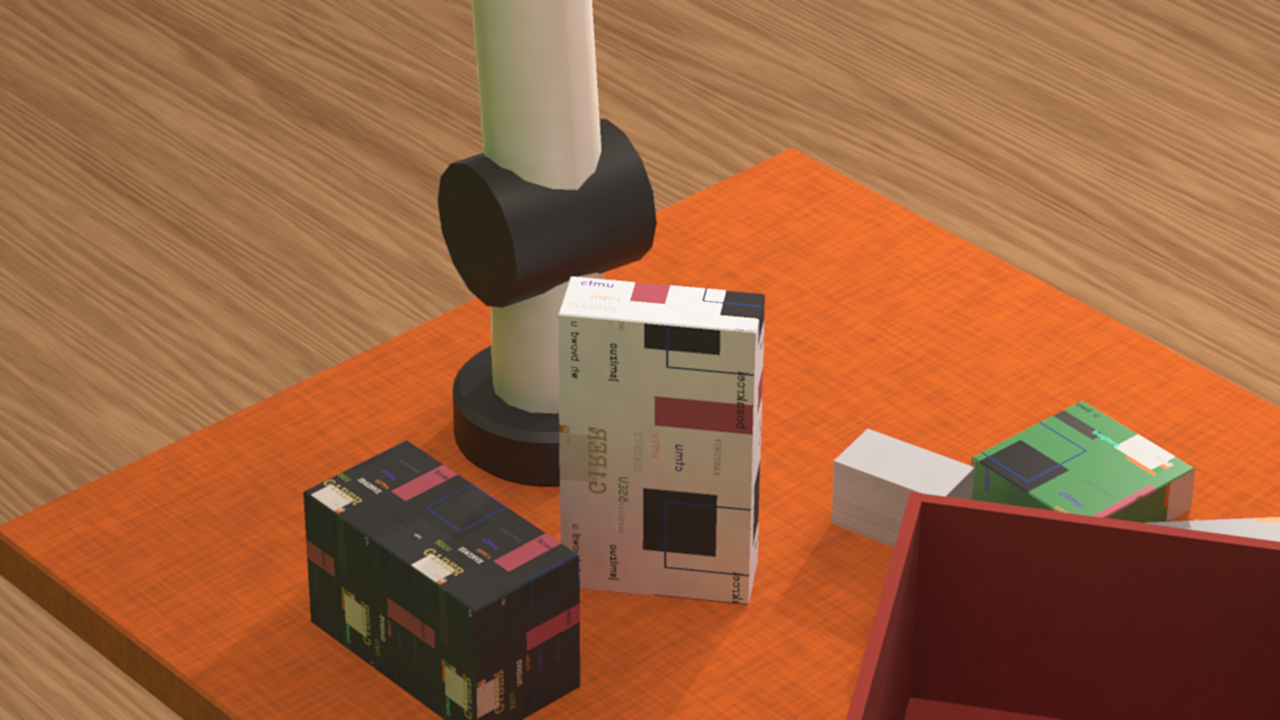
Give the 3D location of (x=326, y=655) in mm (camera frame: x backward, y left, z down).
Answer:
(-1759, 154, 145)

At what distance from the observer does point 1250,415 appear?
1.935 meters

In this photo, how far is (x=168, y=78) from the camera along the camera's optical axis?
4038 millimetres

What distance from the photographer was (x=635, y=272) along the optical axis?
2.052 meters

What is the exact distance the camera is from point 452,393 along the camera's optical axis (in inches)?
74.70

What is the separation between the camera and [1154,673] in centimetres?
168.8

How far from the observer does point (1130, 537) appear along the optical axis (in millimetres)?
1649

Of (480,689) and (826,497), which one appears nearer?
(480,689)

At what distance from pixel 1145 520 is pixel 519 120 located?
1.254ft

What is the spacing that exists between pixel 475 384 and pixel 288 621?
0.185 meters

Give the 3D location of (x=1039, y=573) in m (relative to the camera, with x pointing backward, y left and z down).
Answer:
(-1.671, -0.187, 0.100)

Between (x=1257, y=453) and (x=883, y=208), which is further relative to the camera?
(x=883, y=208)

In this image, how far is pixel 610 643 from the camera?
176.8 centimetres

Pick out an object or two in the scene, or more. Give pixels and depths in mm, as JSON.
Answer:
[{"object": "box", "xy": [1085, 470], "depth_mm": 1845}]

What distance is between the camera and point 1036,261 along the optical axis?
3.724 meters

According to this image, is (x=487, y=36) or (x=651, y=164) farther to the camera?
(x=651, y=164)

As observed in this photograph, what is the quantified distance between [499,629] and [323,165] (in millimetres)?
2248

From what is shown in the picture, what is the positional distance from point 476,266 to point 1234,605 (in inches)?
16.94
